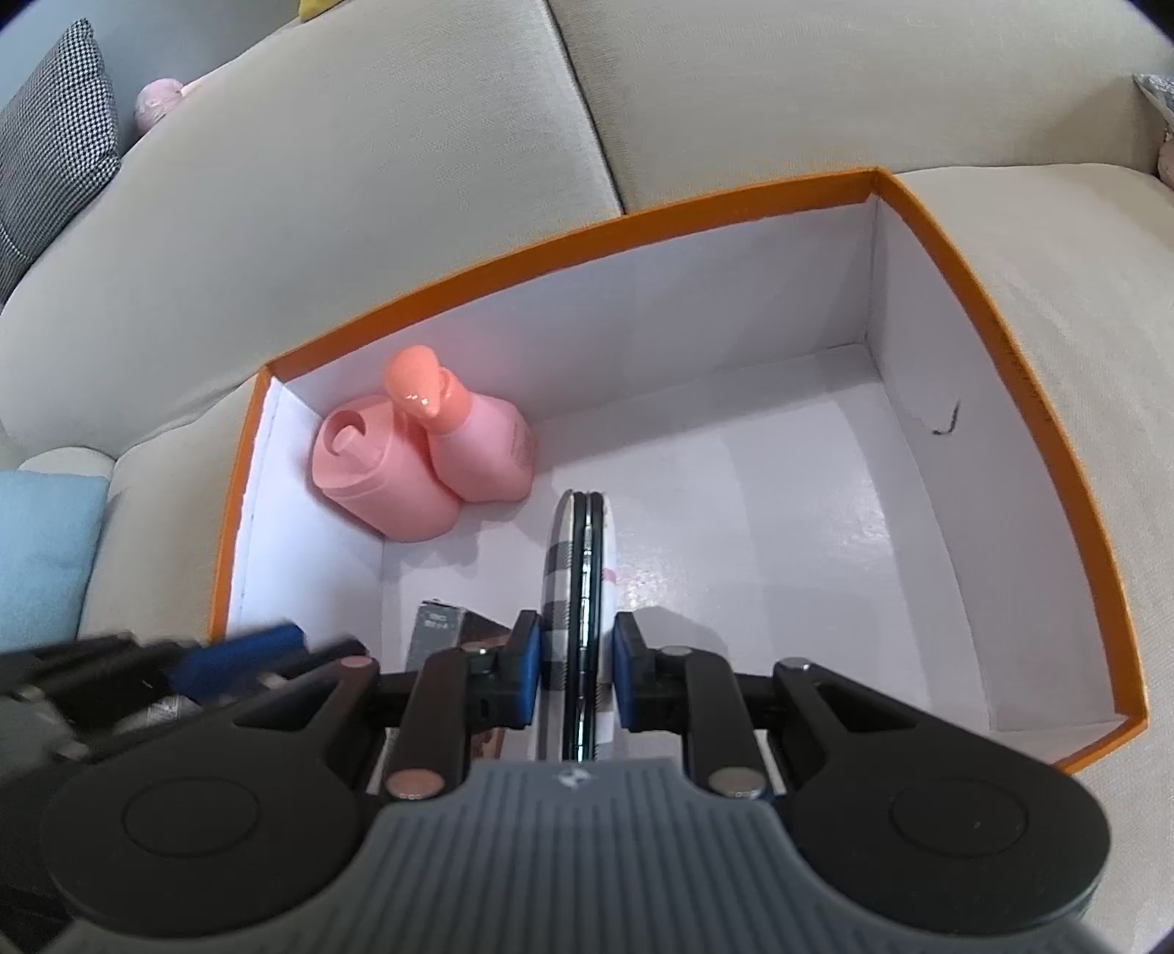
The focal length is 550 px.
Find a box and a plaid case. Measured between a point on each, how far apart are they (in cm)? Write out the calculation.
Box: pixel (976, 308), depth ≈ 13.6 cm
Plaid case: pixel (565, 558), depth ≈ 12.8 cm
Difference across the image ≈ 15.5 cm
Depth difference = 13.6 − 12.8 = 0.8 cm
Total distance = √(difference across the image² + depth difference²) = √(15.5² + 0.8²) = 15.5 cm
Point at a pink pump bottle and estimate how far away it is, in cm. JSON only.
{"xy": [477, 448], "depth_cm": 24.9}
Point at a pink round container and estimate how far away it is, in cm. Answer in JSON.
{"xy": [381, 477], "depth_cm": 24.2}
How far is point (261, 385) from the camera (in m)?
0.227
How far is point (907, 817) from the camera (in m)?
0.045
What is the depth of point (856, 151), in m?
0.334
